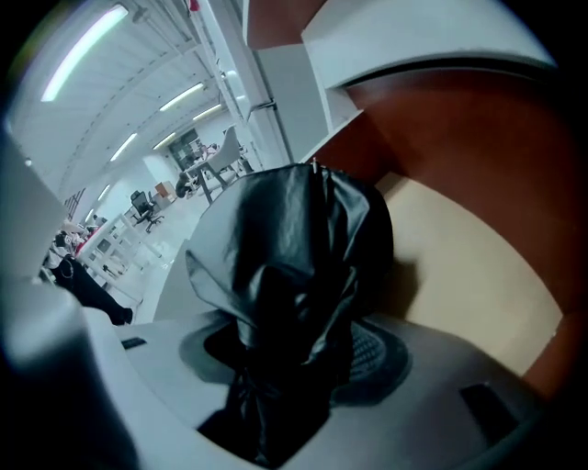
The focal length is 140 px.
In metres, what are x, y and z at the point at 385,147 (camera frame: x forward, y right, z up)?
(0.139, 0.112, 0.112)

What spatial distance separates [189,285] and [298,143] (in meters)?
0.366

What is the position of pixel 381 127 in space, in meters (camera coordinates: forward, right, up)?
(0.117, 0.096, 0.123)

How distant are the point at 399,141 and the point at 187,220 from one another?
2549 mm

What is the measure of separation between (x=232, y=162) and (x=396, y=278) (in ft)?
3.985

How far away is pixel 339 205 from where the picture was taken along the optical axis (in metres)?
0.080

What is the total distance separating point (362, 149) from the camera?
0.478 ft

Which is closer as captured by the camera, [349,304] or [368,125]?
[349,304]

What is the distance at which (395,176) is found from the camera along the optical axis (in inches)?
6.43

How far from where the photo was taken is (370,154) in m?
0.152

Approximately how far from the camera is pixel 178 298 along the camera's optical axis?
0.114 metres

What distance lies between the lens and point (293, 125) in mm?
282

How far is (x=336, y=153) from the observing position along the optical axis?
144 millimetres

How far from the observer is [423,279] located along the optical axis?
0.341 feet

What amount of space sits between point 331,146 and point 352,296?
0.494ft

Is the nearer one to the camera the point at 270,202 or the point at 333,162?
the point at 270,202

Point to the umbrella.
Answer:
(294, 267)
